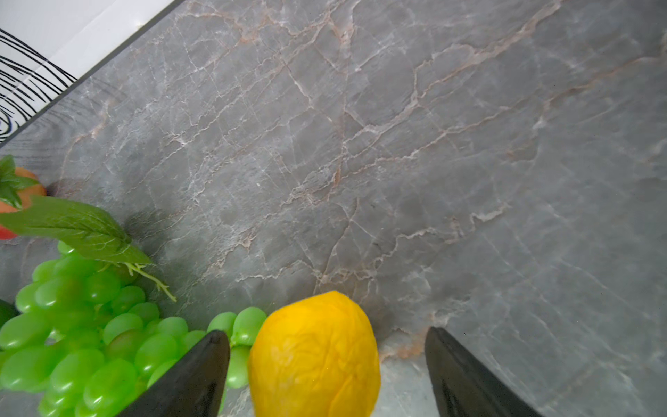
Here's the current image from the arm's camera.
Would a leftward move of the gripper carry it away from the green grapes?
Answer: no
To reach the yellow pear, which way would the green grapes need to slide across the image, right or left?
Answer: right
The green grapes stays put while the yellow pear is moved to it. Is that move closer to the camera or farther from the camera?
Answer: farther
